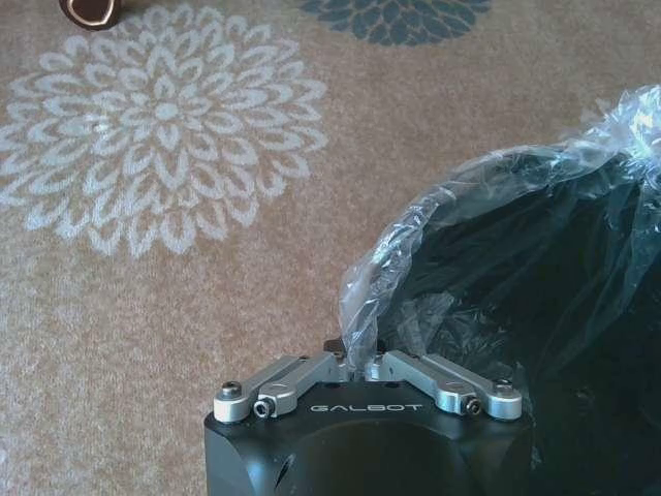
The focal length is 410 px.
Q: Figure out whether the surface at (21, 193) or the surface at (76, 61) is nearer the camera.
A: The surface at (21, 193).
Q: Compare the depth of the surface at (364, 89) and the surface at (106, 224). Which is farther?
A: The surface at (364, 89).
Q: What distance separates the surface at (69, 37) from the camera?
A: 62cm.
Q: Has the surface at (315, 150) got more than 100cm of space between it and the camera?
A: No.
